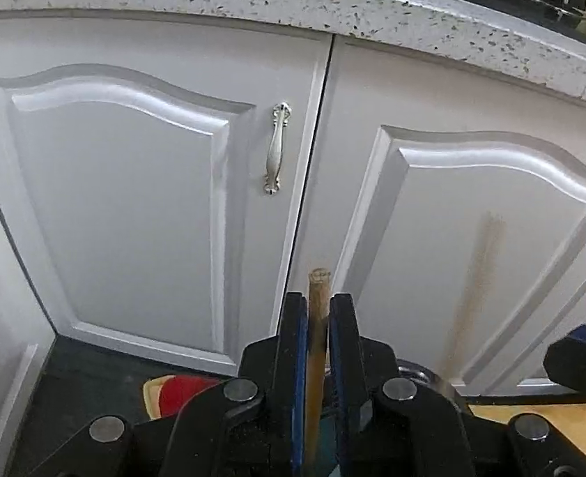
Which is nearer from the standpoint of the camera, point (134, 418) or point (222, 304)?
point (222, 304)

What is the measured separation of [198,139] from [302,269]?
222mm

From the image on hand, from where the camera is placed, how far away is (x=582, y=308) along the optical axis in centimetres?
58.5

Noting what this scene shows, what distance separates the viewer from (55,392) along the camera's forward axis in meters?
0.74

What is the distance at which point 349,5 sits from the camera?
0.30 m

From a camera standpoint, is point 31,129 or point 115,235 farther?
point 115,235

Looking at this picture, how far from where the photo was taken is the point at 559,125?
0.37 metres

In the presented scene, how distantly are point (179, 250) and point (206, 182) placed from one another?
12.8 centimetres

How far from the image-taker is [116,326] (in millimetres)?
736

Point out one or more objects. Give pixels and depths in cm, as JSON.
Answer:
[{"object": "white cabinet doors", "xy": [152, 197], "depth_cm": 49.5}]

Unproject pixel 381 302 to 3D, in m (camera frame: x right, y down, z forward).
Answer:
(0.124, 0.091, 0.595)

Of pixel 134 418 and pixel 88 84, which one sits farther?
pixel 134 418

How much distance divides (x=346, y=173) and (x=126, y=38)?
26.3cm

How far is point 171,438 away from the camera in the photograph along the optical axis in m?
0.07

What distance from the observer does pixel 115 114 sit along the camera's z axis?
1.360 ft

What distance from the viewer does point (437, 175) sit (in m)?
0.43

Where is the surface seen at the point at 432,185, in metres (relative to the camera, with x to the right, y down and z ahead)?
(0.150, -0.056, 0.445)

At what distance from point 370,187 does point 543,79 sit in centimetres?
21.4
